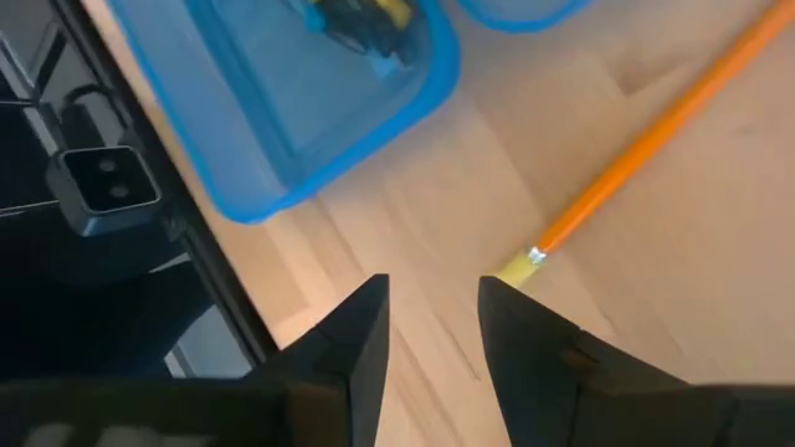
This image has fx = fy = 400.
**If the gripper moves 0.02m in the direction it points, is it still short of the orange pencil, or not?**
yes

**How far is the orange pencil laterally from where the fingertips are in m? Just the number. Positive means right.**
0.099

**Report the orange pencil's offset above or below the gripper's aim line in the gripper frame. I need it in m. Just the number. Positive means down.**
-0.069

